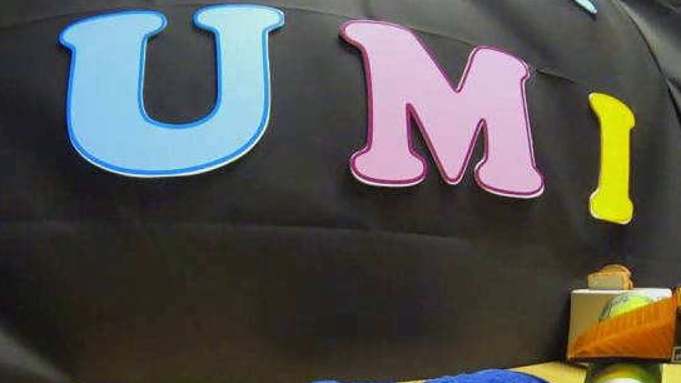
Camera-wise, pixel (530, 224) or pixel (230, 285), which is closer? Answer: pixel (230, 285)
Depth order question: does pixel (456, 218) come after pixel (59, 220) going away from the camera? (Y/N) Answer: Y
Looking at this photo, would you say pixel (518, 269) is nearer to the camera than pixel (314, 90)? (Y/N) Answer: N
Depth of pixel (24, 223) from the viewer in cm? No need to be exact. Leave out the unit. Answer: 44
